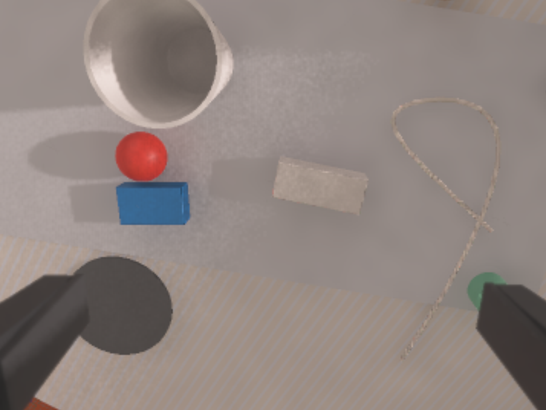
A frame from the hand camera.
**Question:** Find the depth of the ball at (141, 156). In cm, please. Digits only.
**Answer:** 34.8

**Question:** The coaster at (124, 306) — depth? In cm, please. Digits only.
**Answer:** 42.8

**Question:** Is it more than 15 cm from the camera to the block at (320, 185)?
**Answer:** yes

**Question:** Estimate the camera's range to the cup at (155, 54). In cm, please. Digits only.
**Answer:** 33.8

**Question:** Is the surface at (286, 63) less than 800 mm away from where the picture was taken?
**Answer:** yes

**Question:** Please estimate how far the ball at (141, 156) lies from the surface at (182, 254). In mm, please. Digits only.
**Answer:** 104

